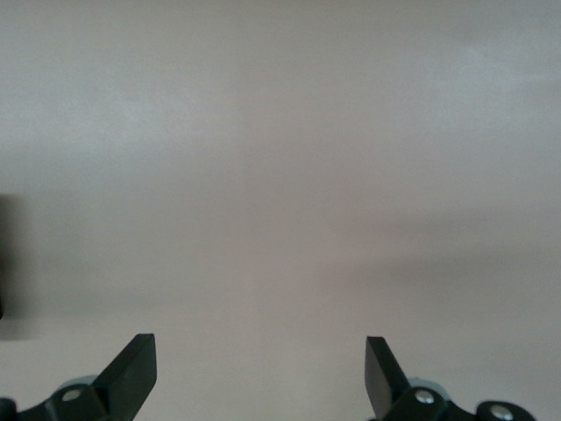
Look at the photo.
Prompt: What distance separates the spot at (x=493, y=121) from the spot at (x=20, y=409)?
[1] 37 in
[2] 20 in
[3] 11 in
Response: 1

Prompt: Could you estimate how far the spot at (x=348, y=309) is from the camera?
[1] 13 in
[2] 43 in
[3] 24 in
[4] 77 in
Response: 3

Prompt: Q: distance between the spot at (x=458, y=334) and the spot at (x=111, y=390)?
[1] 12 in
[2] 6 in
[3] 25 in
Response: 3

